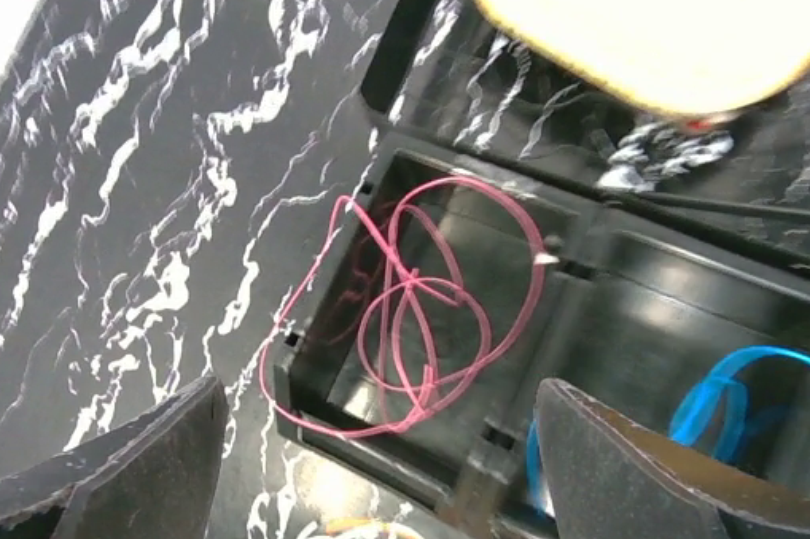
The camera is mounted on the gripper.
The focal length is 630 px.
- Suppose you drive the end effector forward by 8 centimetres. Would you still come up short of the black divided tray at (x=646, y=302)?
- Yep.
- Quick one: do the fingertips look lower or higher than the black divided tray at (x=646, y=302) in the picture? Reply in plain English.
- The fingertips are lower in the picture.
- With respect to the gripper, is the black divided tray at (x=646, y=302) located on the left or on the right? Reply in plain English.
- I'm going with right.
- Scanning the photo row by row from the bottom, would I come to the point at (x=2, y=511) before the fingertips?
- Yep.
